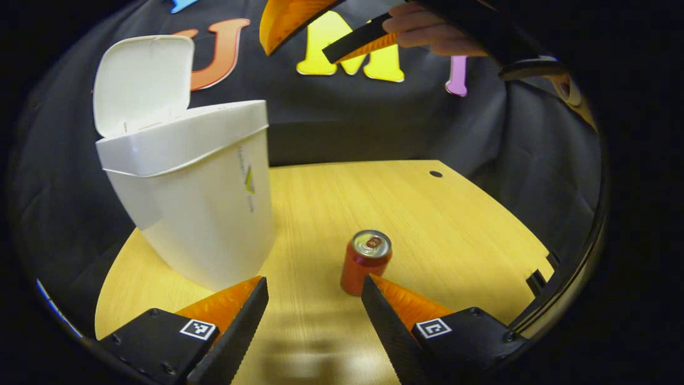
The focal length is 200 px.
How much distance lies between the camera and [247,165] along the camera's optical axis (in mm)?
210

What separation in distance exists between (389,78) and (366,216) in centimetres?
47.1

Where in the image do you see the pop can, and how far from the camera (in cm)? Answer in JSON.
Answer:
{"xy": [365, 261], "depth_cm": 21.0}

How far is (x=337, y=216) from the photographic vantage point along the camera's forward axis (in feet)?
1.42

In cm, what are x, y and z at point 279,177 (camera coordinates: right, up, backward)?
(-18.3, 5.3, -56.8)

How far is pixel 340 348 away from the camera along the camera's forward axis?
179 mm

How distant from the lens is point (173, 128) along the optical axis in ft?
0.33

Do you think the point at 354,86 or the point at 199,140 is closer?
the point at 199,140

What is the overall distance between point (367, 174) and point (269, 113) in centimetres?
36.0

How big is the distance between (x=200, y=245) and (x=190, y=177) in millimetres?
83

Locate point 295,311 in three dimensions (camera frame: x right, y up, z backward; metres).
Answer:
(-0.059, -0.186, -0.226)

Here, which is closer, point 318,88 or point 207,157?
point 207,157

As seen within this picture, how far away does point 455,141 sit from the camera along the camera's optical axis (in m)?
0.74

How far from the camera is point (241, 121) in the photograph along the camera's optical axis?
0.18 meters

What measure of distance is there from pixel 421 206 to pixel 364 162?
0.29 meters

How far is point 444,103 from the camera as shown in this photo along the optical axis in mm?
612

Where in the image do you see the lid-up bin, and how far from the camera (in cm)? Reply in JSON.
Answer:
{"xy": [200, 190], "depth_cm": 14.1}

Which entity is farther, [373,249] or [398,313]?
[373,249]

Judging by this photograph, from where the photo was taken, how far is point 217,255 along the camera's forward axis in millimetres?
177
